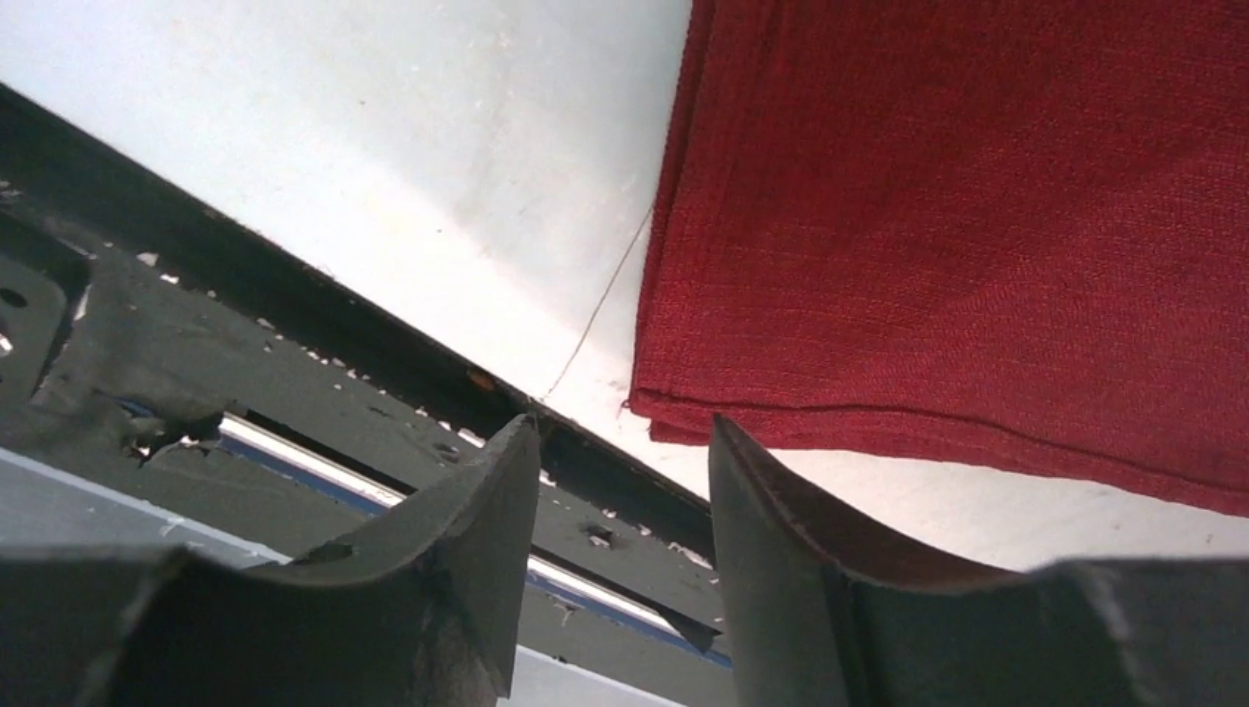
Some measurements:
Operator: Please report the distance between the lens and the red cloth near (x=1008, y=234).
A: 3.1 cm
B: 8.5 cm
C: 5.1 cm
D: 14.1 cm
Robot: D
